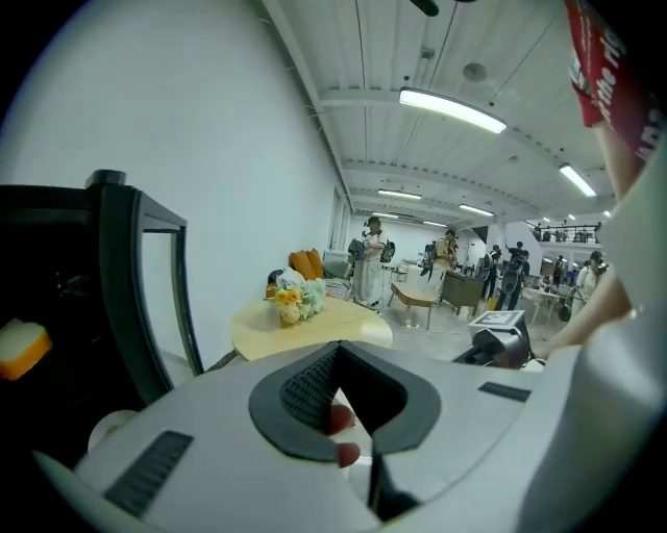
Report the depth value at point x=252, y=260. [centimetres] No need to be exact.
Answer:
118 centimetres.
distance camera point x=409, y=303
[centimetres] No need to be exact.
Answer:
181 centimetres.
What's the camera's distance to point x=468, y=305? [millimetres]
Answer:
2324 millimetres.
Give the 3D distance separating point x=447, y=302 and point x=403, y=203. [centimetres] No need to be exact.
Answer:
288 centimetres.
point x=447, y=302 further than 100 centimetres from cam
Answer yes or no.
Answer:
Yes.
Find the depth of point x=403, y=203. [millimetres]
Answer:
4144 millimetres.
